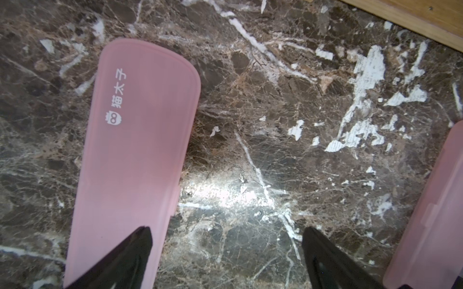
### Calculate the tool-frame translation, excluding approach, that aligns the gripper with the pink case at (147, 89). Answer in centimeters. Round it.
You'd move 6 centimeters to the left and 7 centimeters up.

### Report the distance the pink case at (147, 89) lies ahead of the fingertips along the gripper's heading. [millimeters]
62 millimeters.

